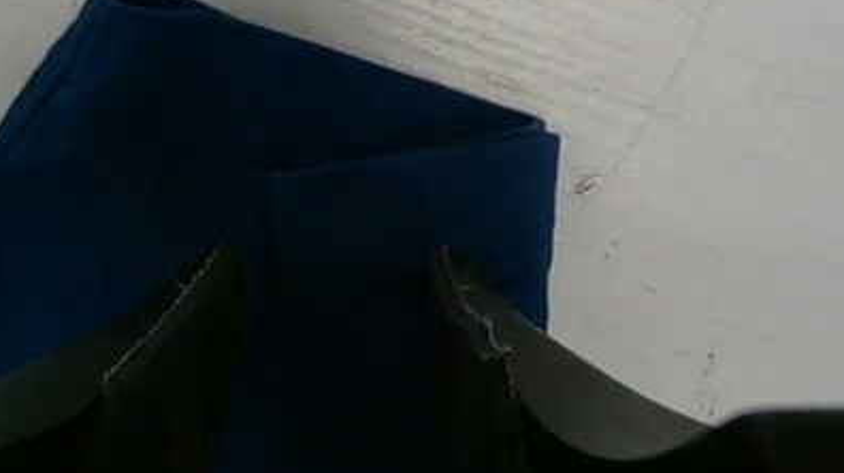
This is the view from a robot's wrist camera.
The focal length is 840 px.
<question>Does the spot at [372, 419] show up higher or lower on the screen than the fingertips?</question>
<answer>Lower.</answer>
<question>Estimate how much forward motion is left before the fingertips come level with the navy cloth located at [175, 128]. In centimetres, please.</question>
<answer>Roughly 2.3cm.</answer>
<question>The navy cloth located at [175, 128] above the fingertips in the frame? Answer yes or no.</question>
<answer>Yes.</answer>
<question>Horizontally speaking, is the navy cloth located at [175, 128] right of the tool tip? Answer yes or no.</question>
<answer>No</answer>
